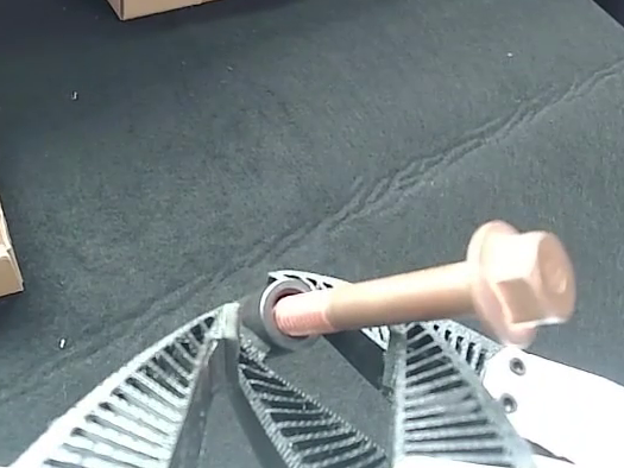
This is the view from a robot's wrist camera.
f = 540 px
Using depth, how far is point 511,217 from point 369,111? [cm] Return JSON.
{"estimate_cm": 12.1}
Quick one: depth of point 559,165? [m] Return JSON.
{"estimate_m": 0.413}
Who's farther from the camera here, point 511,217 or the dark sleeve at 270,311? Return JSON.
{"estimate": "point 511,217"}
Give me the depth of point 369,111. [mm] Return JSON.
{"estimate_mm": 377}
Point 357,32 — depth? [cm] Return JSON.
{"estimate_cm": 40.9}
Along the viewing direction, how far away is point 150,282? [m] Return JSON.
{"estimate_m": 0.270}
